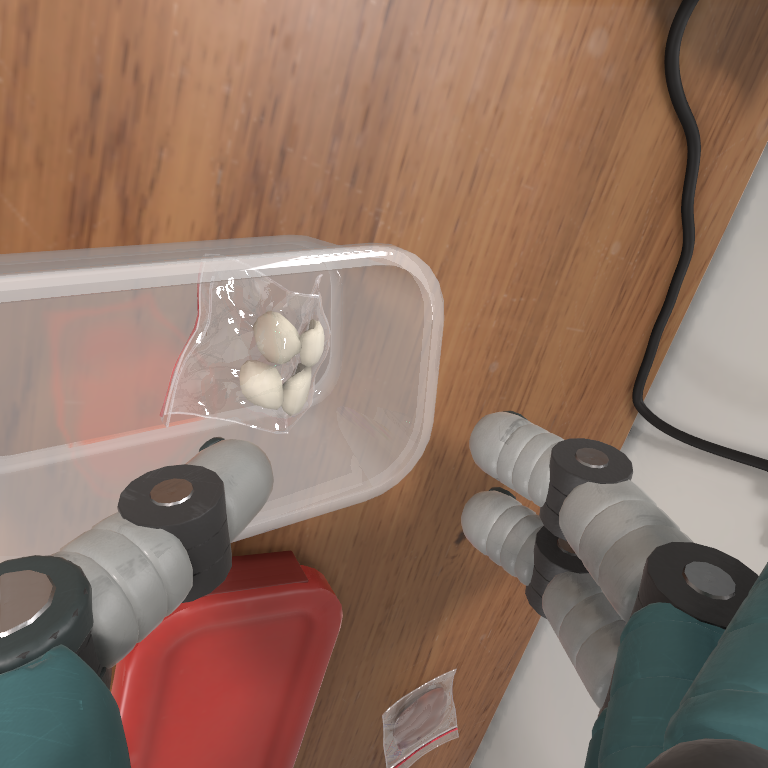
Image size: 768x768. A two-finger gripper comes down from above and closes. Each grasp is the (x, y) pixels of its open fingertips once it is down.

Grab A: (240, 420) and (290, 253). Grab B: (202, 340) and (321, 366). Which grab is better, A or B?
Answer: B

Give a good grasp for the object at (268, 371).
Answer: [[211, 328], [325, 352]]

